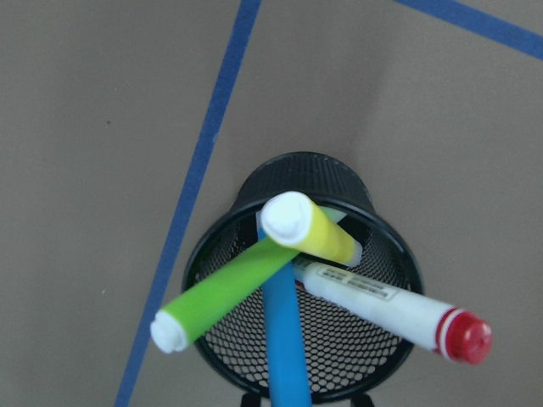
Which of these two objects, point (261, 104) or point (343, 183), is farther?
point (261, 104)

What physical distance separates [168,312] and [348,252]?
0.266 ft

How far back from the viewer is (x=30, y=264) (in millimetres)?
257

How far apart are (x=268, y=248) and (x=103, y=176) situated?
130mm

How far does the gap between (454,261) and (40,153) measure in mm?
256

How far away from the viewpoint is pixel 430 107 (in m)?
0.209

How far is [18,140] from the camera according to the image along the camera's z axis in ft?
0.761

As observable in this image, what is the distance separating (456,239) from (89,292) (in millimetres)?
235

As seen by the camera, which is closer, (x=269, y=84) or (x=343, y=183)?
(x=343, y=183)

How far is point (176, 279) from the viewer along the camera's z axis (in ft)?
0.829

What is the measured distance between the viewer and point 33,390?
0.950ft

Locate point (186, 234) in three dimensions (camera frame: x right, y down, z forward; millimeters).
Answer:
(-53, 20, 242)

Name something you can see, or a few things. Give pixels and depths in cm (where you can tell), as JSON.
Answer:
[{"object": "yellow pen", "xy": [318, 233], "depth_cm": 12.3}, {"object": "green pen", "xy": [225, 297], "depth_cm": 13.7}, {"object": "white pen", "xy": [373, 297], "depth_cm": 13.5}, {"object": "blue pen", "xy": [288, 365], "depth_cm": 14.3}, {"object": "black mesh cup", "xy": [310, 174]}]

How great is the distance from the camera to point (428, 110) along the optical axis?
21.0 centimetres

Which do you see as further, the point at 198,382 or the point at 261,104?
the point at 198,382

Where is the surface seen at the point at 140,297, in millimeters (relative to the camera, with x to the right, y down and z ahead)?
(-87, 63, 258)

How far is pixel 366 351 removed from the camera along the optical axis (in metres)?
0.157

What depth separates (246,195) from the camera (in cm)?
18.7
